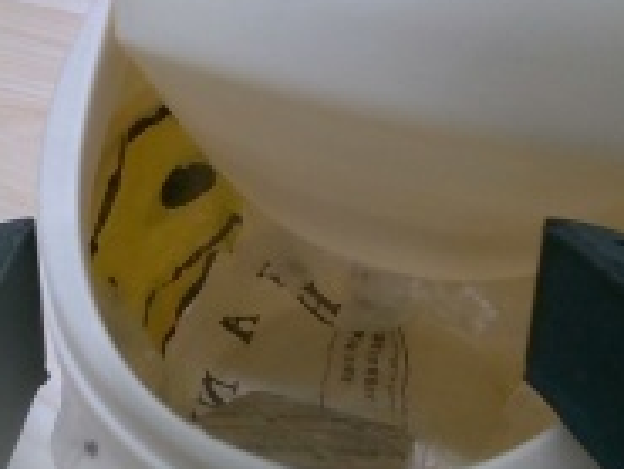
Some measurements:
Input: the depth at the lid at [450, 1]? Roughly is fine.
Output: ~0.10 m
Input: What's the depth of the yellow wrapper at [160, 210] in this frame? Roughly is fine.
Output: ~0.20 m
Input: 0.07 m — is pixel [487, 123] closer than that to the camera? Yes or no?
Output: No
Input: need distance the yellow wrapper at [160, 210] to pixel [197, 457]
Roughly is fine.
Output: ~0.10 m
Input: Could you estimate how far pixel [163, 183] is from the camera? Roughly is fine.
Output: ~0.19 m
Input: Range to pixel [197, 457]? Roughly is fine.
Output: ~0.11 m
